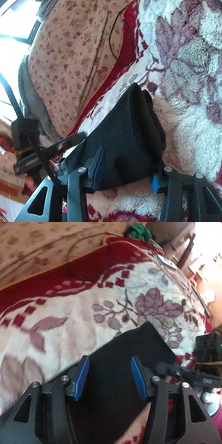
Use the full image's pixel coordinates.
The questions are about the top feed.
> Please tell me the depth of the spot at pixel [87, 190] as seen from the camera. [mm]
I'd estimate 59 mm.
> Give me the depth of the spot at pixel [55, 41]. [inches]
It's about 16.0 in away.
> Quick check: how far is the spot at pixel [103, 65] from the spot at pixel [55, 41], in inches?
roughly 12.3 in
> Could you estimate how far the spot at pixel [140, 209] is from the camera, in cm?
I'd estimate 8.0 cm.
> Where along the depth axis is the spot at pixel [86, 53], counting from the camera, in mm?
Its depth is about 404 mm.
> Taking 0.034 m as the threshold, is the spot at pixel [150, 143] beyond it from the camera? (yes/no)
Yes.
